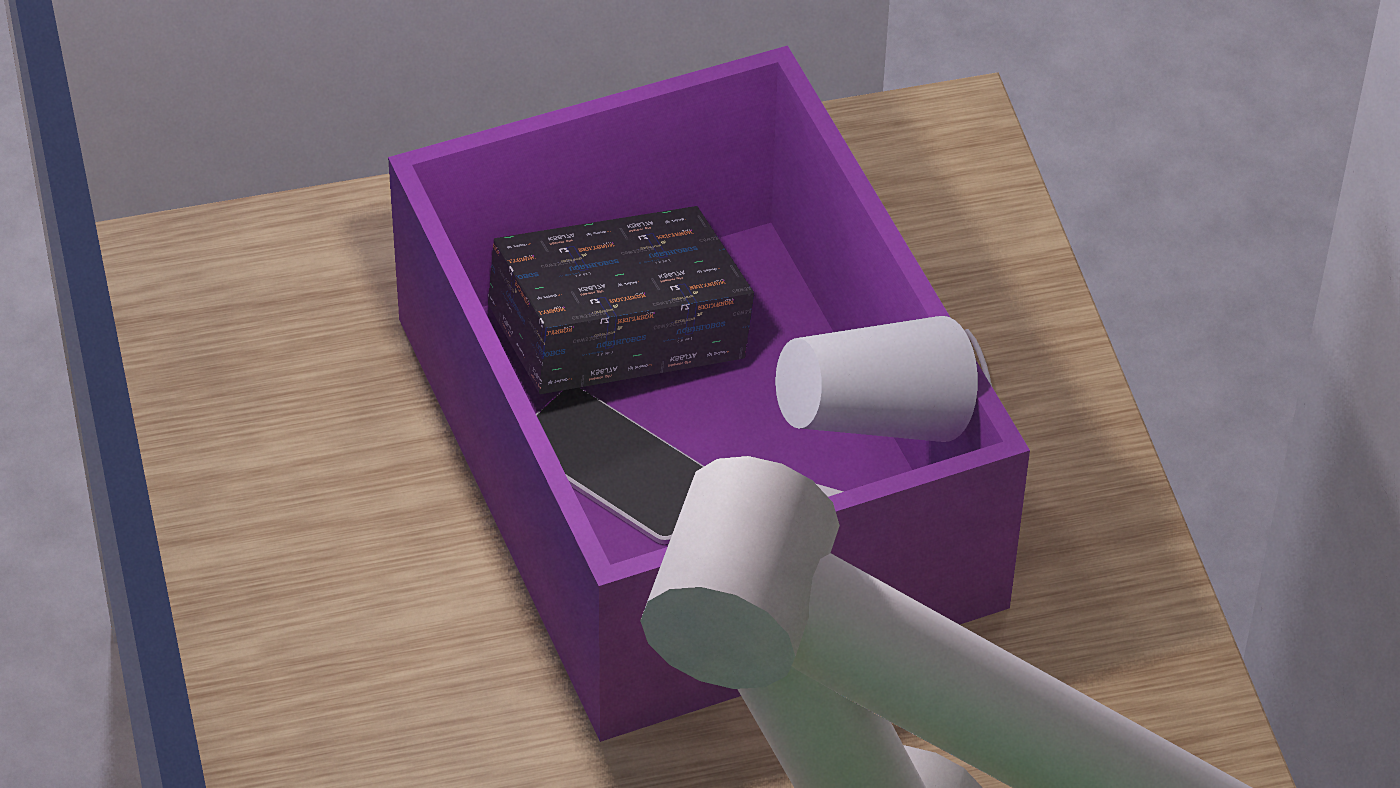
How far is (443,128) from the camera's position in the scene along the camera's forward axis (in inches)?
129.38

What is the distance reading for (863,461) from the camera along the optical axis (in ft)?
8.82

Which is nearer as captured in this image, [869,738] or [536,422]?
[869,738]

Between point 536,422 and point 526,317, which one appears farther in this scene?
point 526,317

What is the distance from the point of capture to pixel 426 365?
272.3cm

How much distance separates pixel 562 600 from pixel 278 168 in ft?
2.85

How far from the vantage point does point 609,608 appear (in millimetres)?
2426

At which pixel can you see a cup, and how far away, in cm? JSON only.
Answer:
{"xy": [881, 380], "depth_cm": 247.8}

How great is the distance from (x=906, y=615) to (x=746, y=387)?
1.817 ft

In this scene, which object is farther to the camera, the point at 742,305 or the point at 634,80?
the point at 634,80

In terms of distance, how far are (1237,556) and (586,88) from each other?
3.010ft

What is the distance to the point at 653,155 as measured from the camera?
2728mm

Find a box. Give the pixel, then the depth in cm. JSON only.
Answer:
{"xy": [619, 299], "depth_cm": 266.9}

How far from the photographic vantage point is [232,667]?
2568mm

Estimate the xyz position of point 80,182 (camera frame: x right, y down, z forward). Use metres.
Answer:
(-0.335, -0.114, 2.071)

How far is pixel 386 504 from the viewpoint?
266.0 cm

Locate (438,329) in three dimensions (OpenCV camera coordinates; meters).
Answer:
(-0.181, -0.045, 2.647)

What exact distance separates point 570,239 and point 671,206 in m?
0.10

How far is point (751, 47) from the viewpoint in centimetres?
330.3
